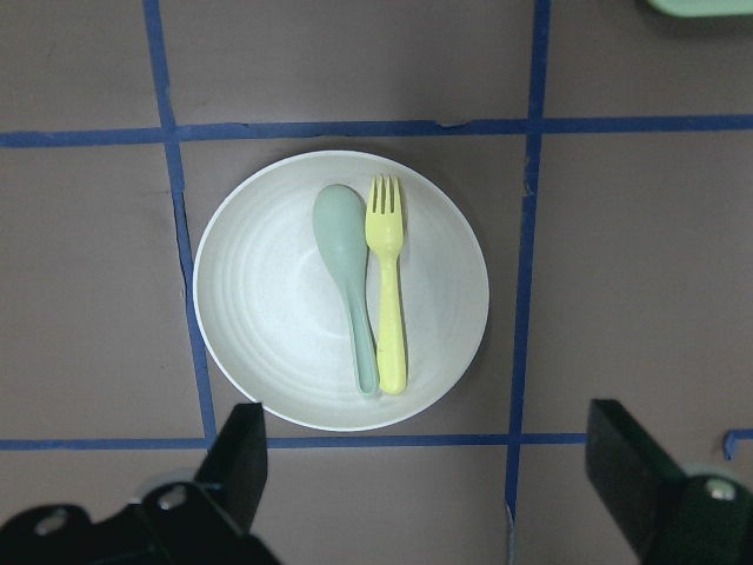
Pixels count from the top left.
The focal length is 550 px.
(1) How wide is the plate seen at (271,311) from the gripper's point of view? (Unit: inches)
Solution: about 8 in
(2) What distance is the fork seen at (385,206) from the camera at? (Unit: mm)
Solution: about 358 mm
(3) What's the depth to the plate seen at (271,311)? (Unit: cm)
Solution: about 40 cm
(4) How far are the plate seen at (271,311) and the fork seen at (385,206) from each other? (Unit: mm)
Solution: about 116 mm
